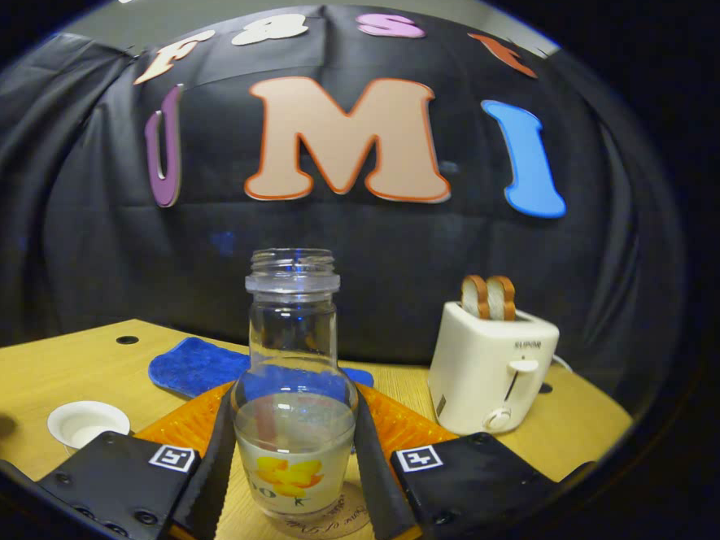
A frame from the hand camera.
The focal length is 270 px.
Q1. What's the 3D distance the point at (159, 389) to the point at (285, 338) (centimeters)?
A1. 38.6 centimeters

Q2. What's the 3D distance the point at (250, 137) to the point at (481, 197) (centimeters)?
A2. 47.4 centimeters

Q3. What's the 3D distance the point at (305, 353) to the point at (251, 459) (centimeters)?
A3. 6.9 centimeters

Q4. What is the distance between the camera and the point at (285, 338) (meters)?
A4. 0.098 meters

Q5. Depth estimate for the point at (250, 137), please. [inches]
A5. 16.9 inches

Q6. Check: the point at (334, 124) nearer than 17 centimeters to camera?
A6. no

